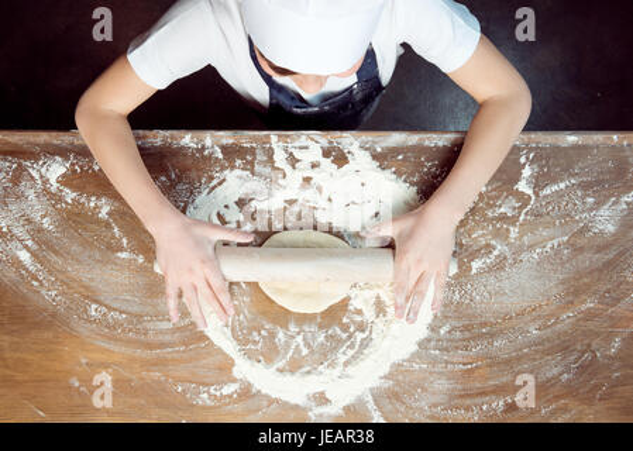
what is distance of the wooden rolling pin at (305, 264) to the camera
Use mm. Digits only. 822
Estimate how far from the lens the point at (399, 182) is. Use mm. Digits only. 887
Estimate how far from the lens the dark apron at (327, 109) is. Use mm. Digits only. 954
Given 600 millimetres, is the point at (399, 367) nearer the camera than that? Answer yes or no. no
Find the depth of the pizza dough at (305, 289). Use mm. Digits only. 878
